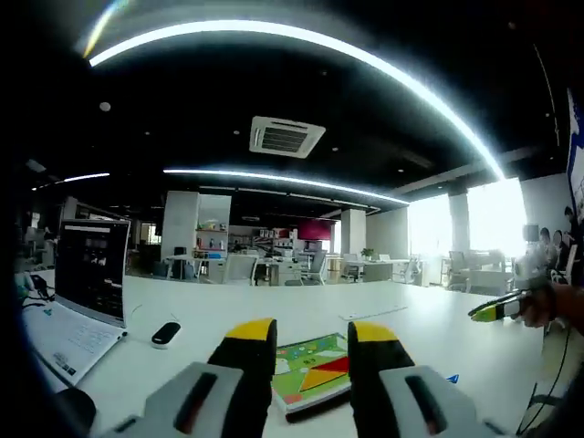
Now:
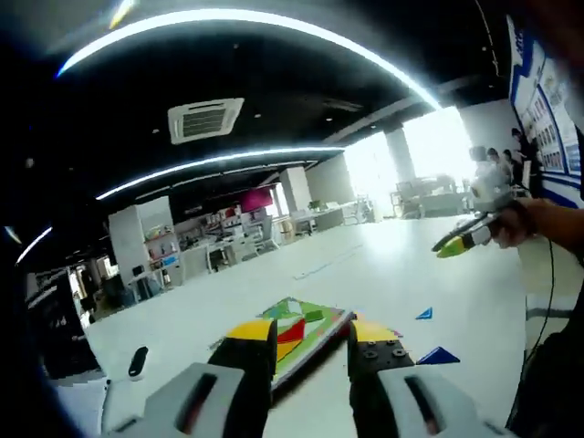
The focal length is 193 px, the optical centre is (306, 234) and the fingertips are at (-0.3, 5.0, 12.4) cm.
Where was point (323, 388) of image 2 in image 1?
[344, 420]
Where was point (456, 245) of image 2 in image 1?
[489, 313]
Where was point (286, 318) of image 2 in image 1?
[334, 351]
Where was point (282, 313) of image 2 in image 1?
[330, 346]
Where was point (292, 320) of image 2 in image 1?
[339, 354]
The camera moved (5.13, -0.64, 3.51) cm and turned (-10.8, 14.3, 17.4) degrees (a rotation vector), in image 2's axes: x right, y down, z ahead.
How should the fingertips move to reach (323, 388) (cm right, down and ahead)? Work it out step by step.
In image 1: (344, 420)
Lens distortion: too large to triangulate
Depth by eye ≈ 18.1 cm
Right of the camera ≈ 2.0 cm
Down from the camera ≈ 18.9 cm
From the fingertips = (right, down, depth) - fingertips = (2.0, 18.9, 18.1) - (-0.3, 5.0, 12.4) = (2.3, 13.9, 5.7) cm
Between the fingers? no
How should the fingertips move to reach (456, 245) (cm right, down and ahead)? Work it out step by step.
In image 1: (489, 313)
Lens distortion: too large to triangulate
Depth by eye ≈ 23.7 cm
Right of the camera ≈ 23.7 cm
Down from the camera ≈ 1.7 cm
From the fingertips = (right, down, depth) - fingertips = (23.7, 1.7, 23.7) - (-0.3, 5.0, 12.4) = (24.0, -3.3, 11.3) cm
Between the fingers? no
